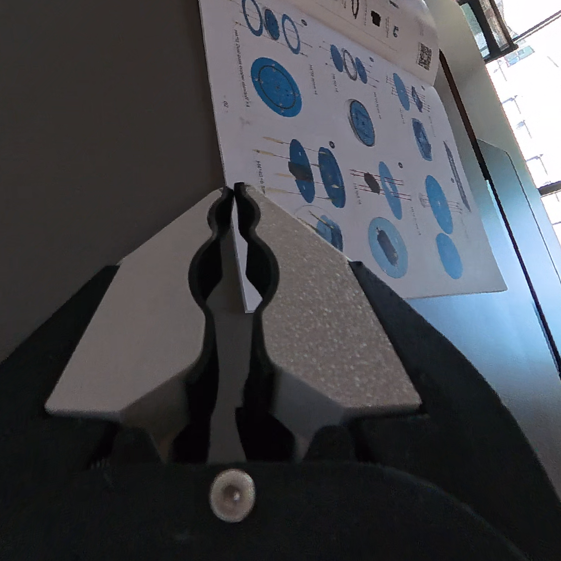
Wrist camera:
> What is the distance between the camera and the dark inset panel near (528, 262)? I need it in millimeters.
426
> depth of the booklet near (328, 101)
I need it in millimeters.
250
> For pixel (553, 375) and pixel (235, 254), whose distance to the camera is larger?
pixel (553, 375)
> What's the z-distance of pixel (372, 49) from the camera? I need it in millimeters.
317
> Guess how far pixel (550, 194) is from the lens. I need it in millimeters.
3128
